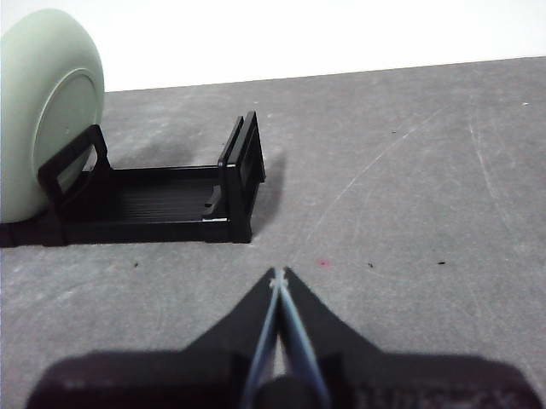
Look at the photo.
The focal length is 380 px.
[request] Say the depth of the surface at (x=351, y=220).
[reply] 13.9 inches
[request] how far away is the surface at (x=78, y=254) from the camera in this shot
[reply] 13.8 inches
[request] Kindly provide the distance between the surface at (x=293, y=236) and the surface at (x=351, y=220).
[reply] 2.2 inches
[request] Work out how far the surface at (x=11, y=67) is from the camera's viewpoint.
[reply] 10.5 inches
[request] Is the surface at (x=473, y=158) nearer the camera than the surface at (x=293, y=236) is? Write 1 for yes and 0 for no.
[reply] 0
